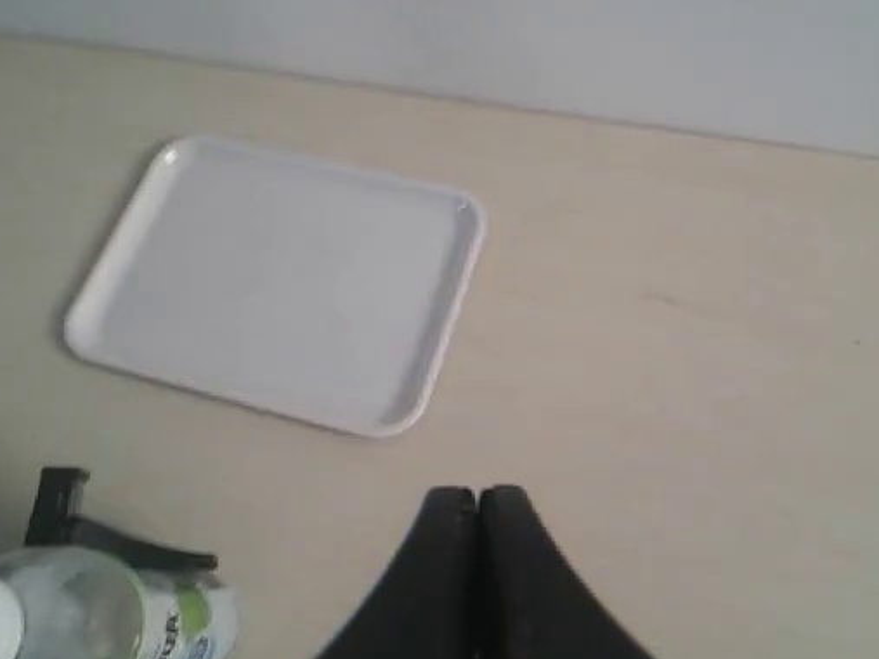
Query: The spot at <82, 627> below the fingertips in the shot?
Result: yes
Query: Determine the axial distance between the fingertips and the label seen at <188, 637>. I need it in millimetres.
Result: 245 millimetres
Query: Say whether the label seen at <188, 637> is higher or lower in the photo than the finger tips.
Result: lower
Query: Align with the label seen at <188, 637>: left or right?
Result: left
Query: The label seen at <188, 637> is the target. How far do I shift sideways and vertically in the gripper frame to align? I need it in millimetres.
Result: 138 millimetres left, 227 millimetres down
